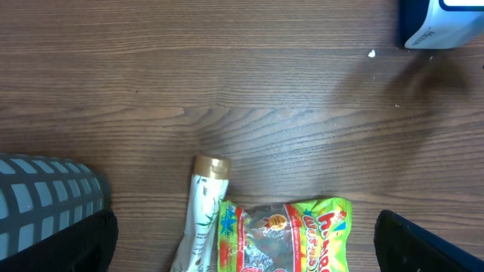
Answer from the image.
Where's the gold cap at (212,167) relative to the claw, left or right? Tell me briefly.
For the gold cap at (212,167), it's left.
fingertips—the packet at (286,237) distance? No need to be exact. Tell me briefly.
Estimated at 235 mm.
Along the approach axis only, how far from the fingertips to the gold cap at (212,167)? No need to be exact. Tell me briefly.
184 mm from the fingertips.
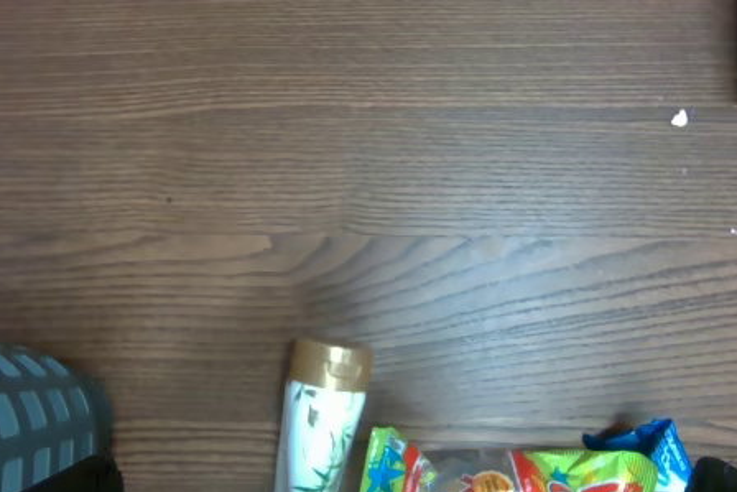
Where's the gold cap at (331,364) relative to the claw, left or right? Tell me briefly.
For the gold cap at (331,364), it's left.
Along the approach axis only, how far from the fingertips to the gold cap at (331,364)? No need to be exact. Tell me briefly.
185 mm from the fingertips.
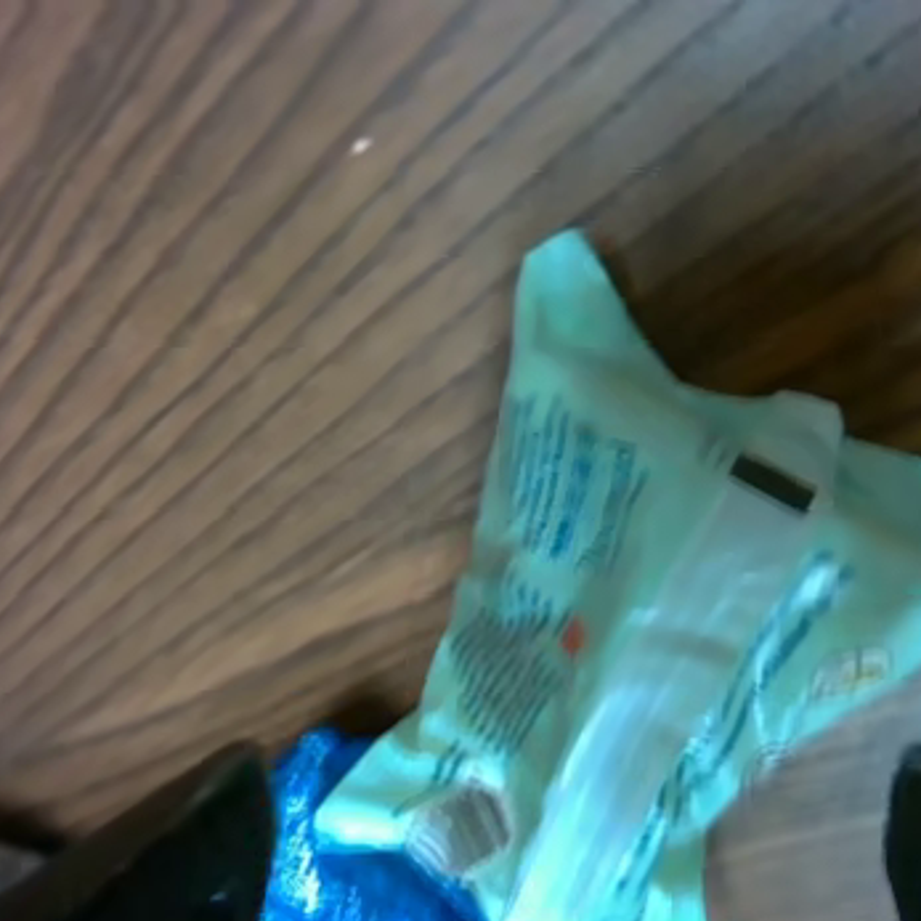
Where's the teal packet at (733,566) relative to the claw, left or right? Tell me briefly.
For the teal packet at (733,566), it's right.
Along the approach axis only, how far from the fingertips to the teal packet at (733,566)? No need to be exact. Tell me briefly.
20 mm from the fingertips.
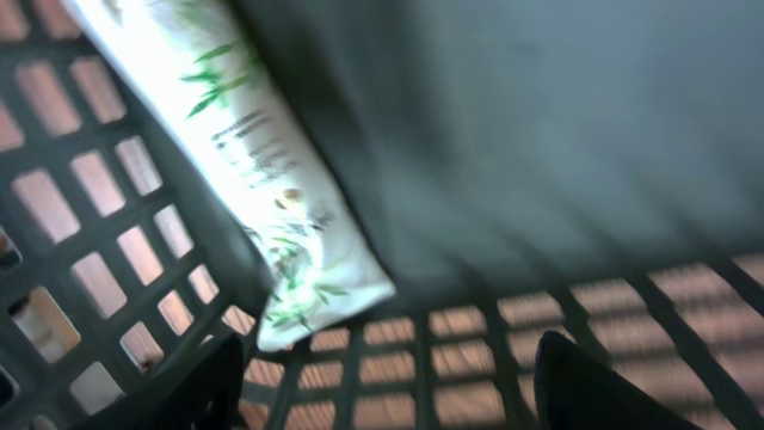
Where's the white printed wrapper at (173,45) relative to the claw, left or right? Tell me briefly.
For the white printed wrapper at (173,45), it's left.
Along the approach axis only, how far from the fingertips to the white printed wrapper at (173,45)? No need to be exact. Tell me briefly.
73 mm from the fingertips.
